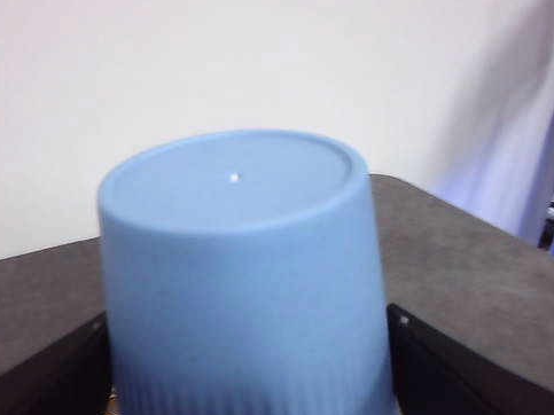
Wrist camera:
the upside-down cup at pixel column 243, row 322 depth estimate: 3 inches
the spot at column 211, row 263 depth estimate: 3 inches
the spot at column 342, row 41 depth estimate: 29 inches
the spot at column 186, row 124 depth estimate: 27 inches
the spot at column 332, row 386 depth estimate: 4 inches
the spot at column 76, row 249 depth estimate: 27 inches
